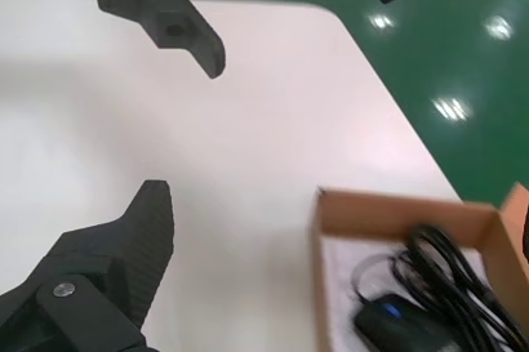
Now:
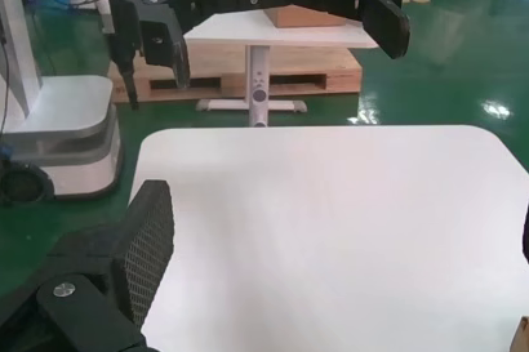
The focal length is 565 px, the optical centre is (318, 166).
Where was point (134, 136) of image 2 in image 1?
out of view
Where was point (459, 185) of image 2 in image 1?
[288, 64]
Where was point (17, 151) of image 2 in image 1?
out of view
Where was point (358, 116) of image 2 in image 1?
hidden
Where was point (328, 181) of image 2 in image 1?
[140, 53]
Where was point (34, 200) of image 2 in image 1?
out of view
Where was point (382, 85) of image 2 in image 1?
out of view
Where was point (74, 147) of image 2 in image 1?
out of view
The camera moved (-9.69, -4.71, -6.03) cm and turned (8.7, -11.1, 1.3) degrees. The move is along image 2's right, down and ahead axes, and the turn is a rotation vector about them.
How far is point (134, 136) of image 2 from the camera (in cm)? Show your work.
Match in image 1: out of view, so can't triangulate
Depth: about 238.4 cm
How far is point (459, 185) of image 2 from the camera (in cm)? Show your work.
Match in image 1: (288, 64)
Lens distortion: small
Without the rotation = (288, 64) rotated by (-8.7, 11.1, -1.3) degrees = (396, 150)
Shift in x = 396 - 459 = -63 px
Pixels from centre = 396 - 318 = 78 px
Depth = (focal length * move right - pixels from centre * move ahead) / shift = (565 * (-9.69) - 78 * (-6.03)) / (-63) = (-5474.85 - (-470.34)) / (-63) = -5004.51 / (-63) = 79.4 cm
